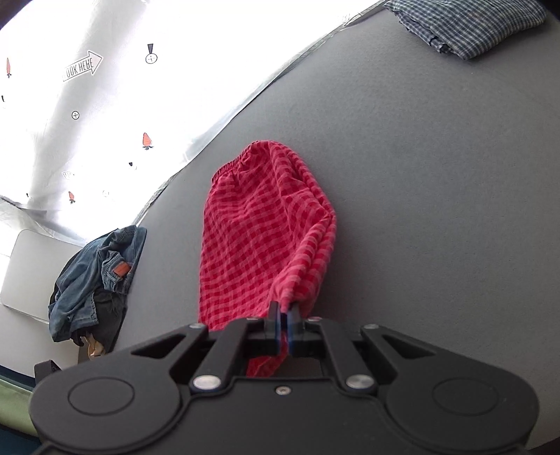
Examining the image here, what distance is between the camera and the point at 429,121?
248mm

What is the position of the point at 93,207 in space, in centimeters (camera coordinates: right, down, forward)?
(-78.0, -14.6, 84.5)

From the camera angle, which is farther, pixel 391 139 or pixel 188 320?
pixel 188 320

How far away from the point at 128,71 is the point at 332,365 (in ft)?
2.250

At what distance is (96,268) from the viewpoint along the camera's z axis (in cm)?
77.5

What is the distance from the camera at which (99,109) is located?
0.497 metres

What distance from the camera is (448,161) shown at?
22.0 cm

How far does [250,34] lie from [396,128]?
0.420 meters

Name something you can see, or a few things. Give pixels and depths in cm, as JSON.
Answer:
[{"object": "white printed curtain", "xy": [87, 104], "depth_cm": 47.2}]

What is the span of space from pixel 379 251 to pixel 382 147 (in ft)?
0.434

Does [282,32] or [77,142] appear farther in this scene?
[77,142]

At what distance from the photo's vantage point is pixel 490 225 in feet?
0.573

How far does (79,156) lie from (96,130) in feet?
0.456

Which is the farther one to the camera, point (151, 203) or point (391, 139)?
point (151, 203)

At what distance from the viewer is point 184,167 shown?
0.763 meters

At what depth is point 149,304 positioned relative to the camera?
0.587 metres

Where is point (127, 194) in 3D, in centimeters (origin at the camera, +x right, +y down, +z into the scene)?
(-58.0, -18.2, 82.1)

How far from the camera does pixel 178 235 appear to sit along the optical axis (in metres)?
0.591
